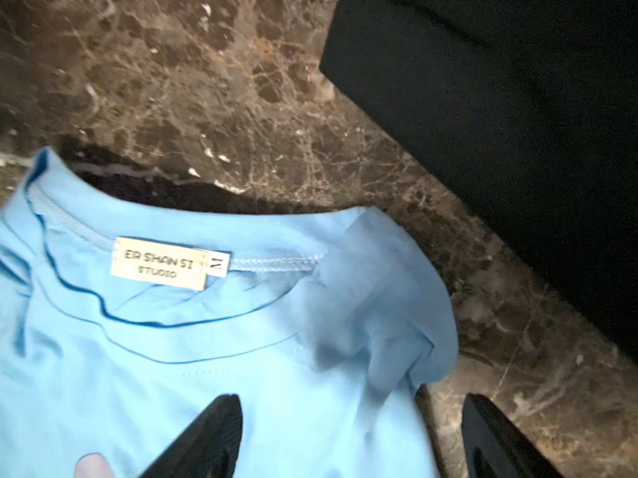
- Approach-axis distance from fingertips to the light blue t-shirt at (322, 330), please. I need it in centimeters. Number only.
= 3.2
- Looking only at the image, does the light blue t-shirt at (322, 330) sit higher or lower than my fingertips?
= higher
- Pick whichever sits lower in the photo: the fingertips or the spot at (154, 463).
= the spot at (154, 463)
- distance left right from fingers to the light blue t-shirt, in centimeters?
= left by 1.1
